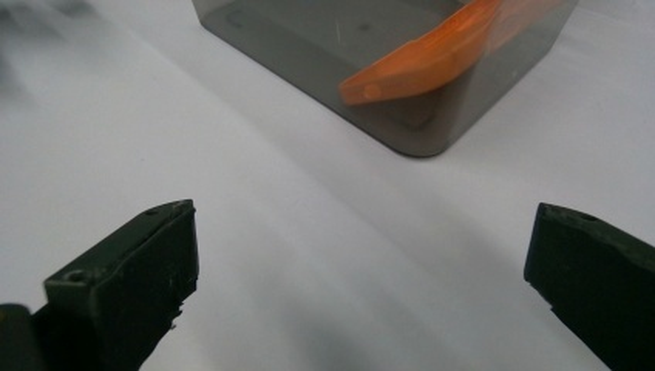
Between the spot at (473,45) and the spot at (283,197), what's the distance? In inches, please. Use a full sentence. distance from the spot at (473,45) to the spot at (283,197) is roughly 4.2 inches
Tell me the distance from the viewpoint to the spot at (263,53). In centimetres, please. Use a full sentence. The spot at (263,53) has a depth from the camera of 23.7 centimetres.
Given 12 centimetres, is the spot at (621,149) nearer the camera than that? nope
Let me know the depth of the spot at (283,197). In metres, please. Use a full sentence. Measured from the camera, the spot at (283,197) is 0.168 metres away.
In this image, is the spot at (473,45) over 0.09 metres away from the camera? yep
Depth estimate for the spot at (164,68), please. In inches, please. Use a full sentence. Relative to the camera, the spot at (164,68) sits at a depth of 9.2 inches.
